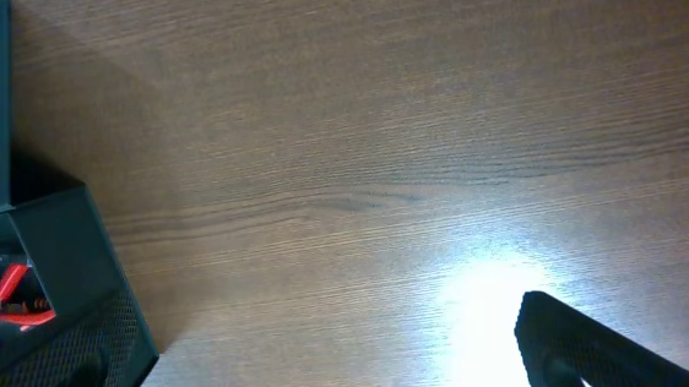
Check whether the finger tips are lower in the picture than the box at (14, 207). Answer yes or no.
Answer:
yes
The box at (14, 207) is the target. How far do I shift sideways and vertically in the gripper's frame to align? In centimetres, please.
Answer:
22.0 to the left and 7.2 down
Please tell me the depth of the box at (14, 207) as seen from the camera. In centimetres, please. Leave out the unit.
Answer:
27.8
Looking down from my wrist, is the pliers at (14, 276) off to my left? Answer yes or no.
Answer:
yes
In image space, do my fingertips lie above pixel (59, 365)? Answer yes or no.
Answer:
yes
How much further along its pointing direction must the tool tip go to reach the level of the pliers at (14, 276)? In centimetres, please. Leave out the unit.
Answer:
21.0
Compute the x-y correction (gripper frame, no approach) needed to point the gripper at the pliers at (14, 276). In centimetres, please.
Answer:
28.4 to the left and 16.9 down
